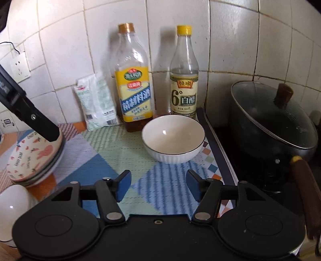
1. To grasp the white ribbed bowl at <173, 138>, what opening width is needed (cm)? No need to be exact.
11 cm.
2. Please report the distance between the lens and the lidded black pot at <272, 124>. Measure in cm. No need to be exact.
21 cm.
